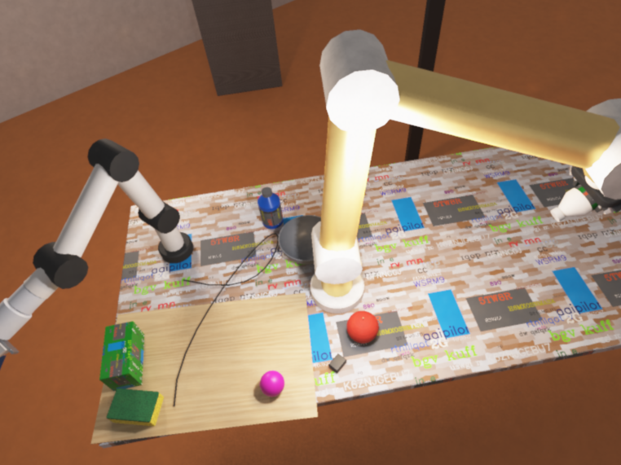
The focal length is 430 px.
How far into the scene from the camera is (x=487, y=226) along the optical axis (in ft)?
4.108

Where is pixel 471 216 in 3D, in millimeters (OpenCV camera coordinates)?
(480, -49, 1281)

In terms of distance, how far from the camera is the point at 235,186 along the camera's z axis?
270.3cm

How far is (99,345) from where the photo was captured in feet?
6.820

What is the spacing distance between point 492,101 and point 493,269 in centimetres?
64.5

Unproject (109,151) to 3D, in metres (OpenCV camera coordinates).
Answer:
(-0.429, -0.174, 0.926)

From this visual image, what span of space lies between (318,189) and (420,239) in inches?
14.49

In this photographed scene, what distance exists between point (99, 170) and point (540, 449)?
1826 mm

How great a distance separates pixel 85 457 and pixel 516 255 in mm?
1816

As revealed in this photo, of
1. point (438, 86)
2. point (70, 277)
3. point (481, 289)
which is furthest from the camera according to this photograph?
point (481, 289)

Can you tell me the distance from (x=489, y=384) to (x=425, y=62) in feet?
5.046

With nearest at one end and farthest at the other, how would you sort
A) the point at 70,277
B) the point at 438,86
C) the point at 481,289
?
1. the point at 438,86
2. the point at 70,277
3. the point at 481,289

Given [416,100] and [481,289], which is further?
[481,289]

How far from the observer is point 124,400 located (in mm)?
967

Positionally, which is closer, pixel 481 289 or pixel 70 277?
pixel 70 277

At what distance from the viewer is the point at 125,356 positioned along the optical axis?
38.98 inches

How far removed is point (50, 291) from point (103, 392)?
28.4cm

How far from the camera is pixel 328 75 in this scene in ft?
2.096

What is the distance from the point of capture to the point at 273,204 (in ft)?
4.036

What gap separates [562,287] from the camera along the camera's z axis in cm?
111.3

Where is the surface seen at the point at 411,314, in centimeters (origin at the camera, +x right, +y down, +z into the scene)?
(25.6, 20.9, 109.3)

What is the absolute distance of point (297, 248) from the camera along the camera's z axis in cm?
124.3

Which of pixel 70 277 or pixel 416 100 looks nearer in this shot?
pixel 416 100
